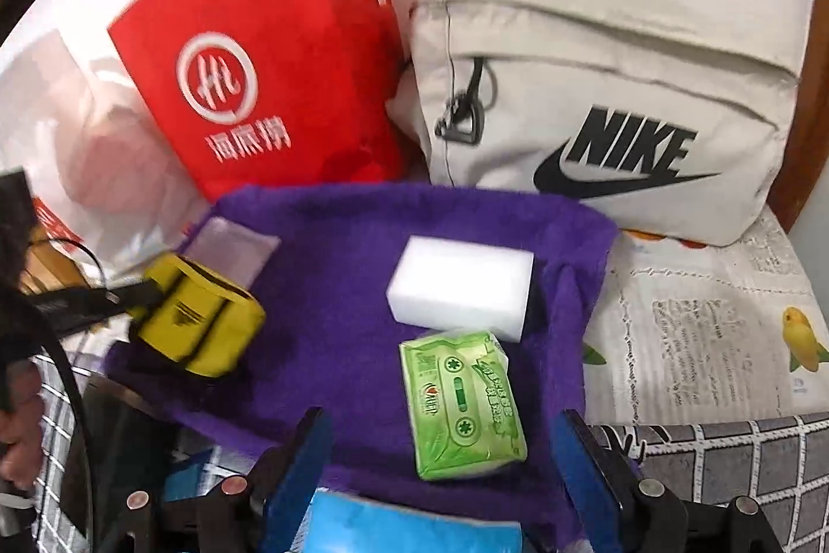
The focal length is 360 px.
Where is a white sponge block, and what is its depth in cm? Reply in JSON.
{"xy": [462, 286], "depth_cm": 20.5}
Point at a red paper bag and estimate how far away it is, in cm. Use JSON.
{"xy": [259, 67], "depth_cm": 18.7}
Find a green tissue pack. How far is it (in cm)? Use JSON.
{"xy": [462, 403], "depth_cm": 16.9}
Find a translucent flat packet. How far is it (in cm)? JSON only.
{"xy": [234, 246], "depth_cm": 28.5}
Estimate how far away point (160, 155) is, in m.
0.28
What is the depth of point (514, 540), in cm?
11.6
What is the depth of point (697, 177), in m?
0.20
